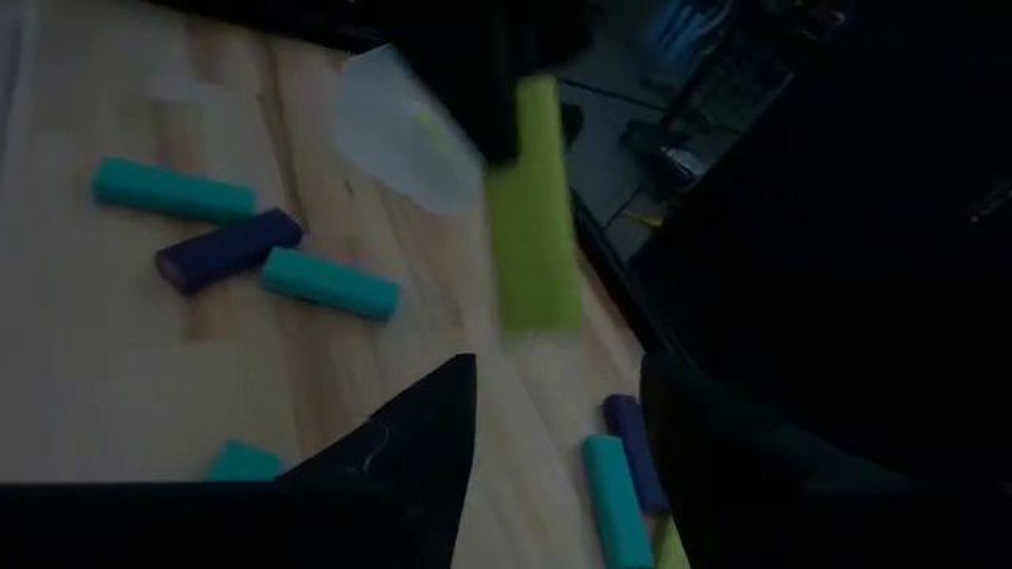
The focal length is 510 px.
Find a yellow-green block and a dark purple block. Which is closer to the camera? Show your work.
Yellow-green block: at (528, 188), depth ≈ 15.6 cm
Dark purple block: at (230, 250), depth ≈ 27.7 cm
Comparison: 15.6 < 27.7
Closer to the camera: yellow-green block
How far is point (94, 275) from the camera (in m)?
0.247
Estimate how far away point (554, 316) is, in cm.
15.7
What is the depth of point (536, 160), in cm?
15.4
